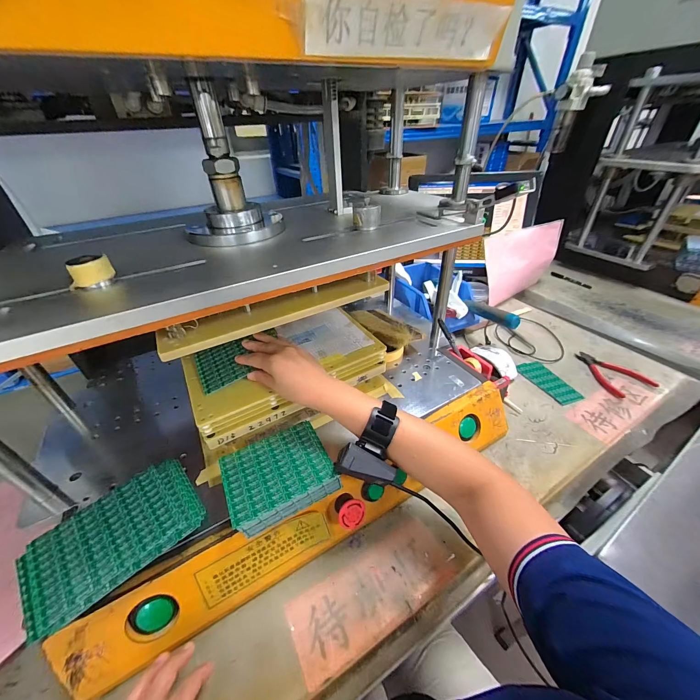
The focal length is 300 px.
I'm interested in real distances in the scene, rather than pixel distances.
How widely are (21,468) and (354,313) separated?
57.4cm

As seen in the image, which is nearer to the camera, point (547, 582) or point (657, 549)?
point (547, 582)

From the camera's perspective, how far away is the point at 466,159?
0.45m

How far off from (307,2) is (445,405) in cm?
48.2

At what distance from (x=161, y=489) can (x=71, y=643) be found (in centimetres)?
14.4

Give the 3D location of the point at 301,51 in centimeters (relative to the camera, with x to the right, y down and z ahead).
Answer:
(-3.9, -23.8, 24.0)

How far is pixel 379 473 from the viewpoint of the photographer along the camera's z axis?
0.36 metres

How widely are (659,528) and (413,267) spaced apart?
2.521 ft

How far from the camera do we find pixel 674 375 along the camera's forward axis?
2.060 feet

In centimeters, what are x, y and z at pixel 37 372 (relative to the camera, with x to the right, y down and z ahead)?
(-48.7, 3.5, 46.9)

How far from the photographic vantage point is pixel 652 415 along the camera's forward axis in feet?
1.87

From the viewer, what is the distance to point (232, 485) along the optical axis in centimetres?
36.2

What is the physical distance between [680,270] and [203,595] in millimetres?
1346

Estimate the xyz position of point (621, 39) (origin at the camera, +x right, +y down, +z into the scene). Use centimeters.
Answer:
(98.0, -111.9, 108.4)

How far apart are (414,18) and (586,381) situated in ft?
2.27

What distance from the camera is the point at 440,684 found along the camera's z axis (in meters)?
0.48

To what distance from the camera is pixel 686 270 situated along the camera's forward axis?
2.801ft

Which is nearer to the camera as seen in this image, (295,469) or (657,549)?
(295,469)

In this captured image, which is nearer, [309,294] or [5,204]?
[309,294]

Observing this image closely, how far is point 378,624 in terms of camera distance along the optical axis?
0.35 metres

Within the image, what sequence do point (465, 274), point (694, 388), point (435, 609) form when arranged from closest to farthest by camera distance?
1. point (435, 609)
2. point (694, 388)
3. point (465, 274)

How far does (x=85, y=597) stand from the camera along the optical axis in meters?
0.28

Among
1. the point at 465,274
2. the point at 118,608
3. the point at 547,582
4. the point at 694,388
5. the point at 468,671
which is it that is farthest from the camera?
the point at 465,274
